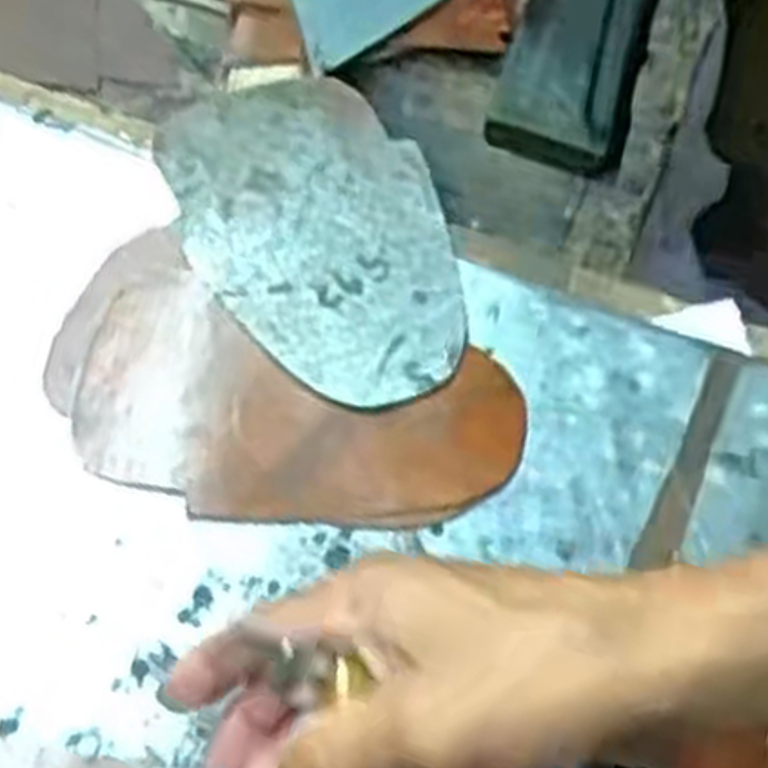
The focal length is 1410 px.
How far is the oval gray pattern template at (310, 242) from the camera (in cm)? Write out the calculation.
Opposite edges: (266, 84), (369, 411)
Real size ≈ 13.3 cm
Apparent size = √((369 − 266)² + (411 − 84)²) = 343 px
Distance = focal length × real size ÷ apparent size = 1410 × 13.3 ÷ 343 = 54.7 cm
